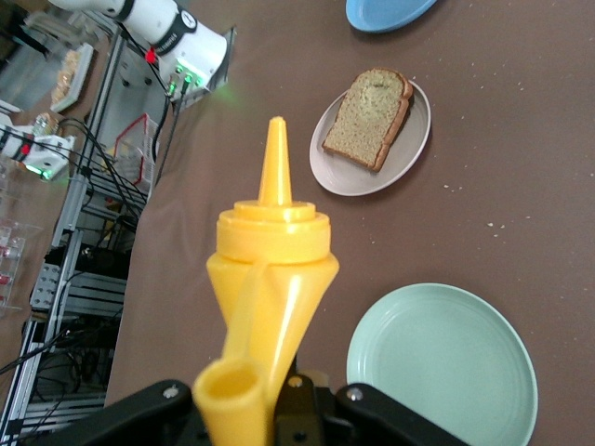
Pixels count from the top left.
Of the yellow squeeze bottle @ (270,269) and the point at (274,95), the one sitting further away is the point at (274,95).
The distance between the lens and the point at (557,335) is 0.35 m.
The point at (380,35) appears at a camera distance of 0.62 m.
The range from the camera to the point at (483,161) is 0.45 m.
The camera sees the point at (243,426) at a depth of 0.09 m.
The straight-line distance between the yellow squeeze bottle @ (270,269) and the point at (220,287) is 0.02 m.
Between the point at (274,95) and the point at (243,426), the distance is 0.73 m.
